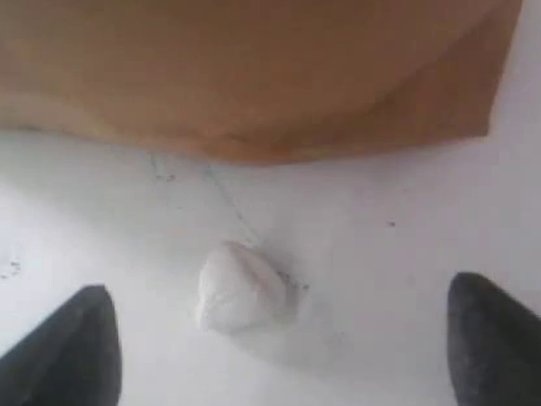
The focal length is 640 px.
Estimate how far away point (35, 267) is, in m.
0.18
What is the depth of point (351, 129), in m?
0.17
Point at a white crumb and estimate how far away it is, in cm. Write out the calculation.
Position in the image: (241, 289)
Endpoints: (200, 285), (287, 292)
Apparent size = √((287 − 200)² + (292 − 285)²) = 87 px
Real size ≈ 2.4 cm
Depth = focal length × real size / apparent size = 640 × 2.4 / 87 = 17.7 cm
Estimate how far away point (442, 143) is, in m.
0.19
